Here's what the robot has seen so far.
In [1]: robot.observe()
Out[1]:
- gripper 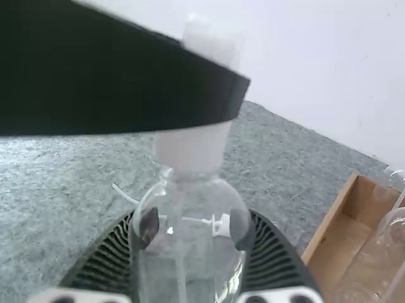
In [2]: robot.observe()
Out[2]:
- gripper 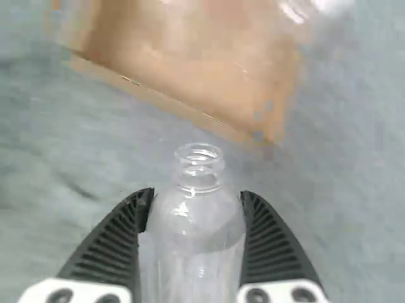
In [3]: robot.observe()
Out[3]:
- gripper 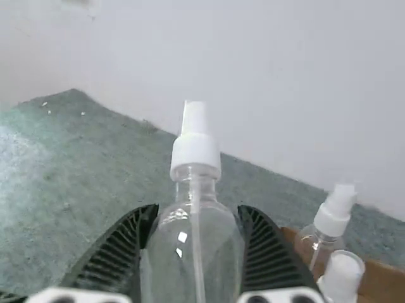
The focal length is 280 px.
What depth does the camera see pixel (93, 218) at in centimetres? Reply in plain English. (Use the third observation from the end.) The camera sees pixel (93, 218) at a depth of 25.4 centimeters.
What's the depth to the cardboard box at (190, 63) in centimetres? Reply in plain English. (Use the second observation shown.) From where the picture was taken, the cardboard box at (190, 63) is about 25.1 centimeters away.
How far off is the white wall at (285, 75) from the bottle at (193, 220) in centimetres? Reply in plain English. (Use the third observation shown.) The white wall at (285, 75) lies at a distance from the bottle at (193, 220) of about 32.5 centimeters.
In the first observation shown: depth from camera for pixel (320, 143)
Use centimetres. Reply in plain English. Pixel (320, 143) has a depth from the camera of 42.4 centimeters.
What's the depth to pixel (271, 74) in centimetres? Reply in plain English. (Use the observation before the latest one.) The picture puts pixel (271, 74) at a depth of 26.6 centimeters.
